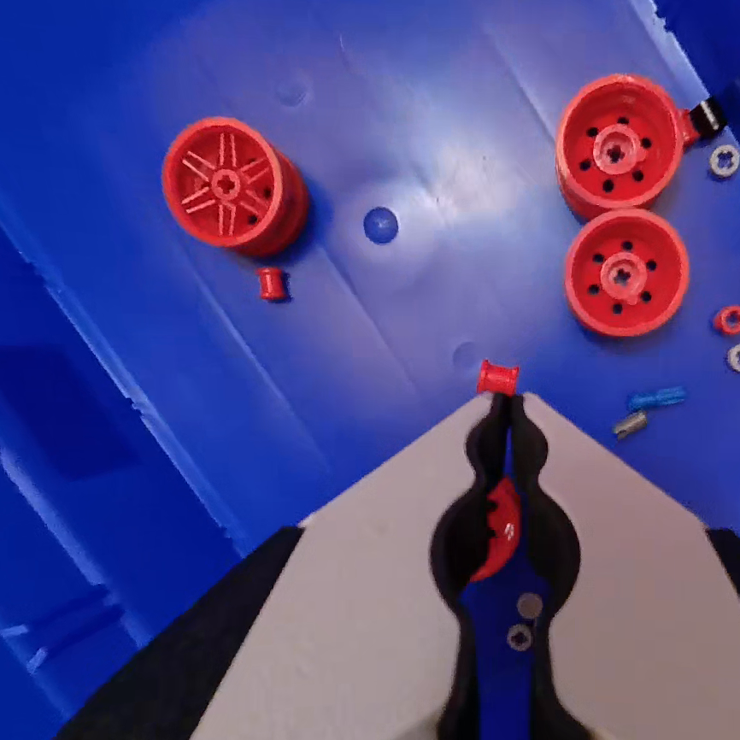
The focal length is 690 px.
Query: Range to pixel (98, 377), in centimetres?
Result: 22.1 centimetres
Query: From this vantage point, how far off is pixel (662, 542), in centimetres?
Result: 8.6 centimetres
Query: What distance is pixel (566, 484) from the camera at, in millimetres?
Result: 100 millimetres
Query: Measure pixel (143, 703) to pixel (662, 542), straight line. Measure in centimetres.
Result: 6.6 centimetres
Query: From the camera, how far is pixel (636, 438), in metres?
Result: 0.186 metres
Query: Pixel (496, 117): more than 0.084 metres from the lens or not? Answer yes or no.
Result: yes
